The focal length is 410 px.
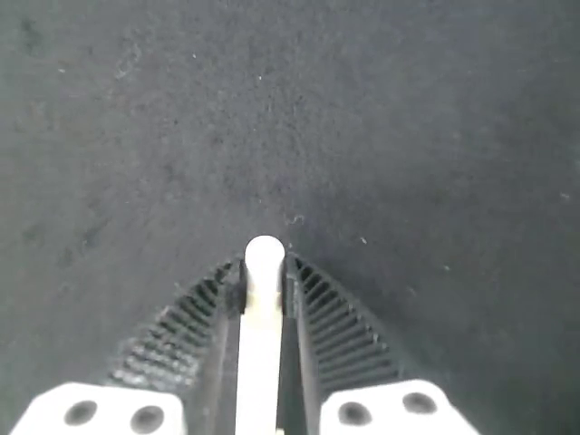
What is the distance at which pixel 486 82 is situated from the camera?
149 mm

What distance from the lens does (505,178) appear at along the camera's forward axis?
0.483ft

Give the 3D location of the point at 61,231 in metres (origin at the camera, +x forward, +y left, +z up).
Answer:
(0.161, 0.093, -0.005)

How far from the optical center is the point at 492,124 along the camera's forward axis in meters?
0.148

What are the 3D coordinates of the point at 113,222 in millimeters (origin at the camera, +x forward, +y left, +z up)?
(159, 72, -2)

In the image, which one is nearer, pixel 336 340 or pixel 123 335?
pixel 336 340

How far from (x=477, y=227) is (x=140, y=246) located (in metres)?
0.126

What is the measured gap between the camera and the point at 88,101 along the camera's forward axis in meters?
0.162

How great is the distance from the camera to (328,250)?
151mm

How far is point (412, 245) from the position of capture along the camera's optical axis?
0.488 feet

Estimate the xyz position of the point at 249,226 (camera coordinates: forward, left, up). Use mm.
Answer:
(154, 18, -3)

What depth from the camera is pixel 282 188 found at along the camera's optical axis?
0.503 feet

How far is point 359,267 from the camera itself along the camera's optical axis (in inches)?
5.91

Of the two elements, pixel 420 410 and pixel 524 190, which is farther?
pixel 524 190

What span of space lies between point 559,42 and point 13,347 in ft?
0.780

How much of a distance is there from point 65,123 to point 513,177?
0.171 m

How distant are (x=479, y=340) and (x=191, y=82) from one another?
14.3 centimetres

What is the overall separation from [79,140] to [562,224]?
18.4 centimetres

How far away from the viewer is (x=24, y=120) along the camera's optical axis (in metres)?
0.164

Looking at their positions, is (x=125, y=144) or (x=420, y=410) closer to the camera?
(x=420, y=410)

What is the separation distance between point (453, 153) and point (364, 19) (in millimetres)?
60
